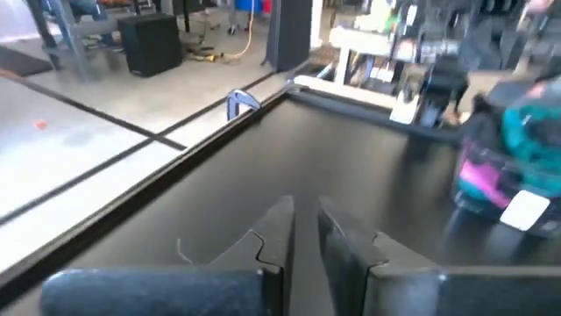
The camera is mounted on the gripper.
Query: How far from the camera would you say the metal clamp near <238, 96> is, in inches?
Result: I'd estimate 27.6 in.
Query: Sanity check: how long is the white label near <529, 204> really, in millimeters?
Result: It's about 60 mm long.
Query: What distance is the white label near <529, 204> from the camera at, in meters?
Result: I'd estimate 0.411 m.
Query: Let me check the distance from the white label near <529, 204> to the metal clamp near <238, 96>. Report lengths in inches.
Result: approx 23.4 in
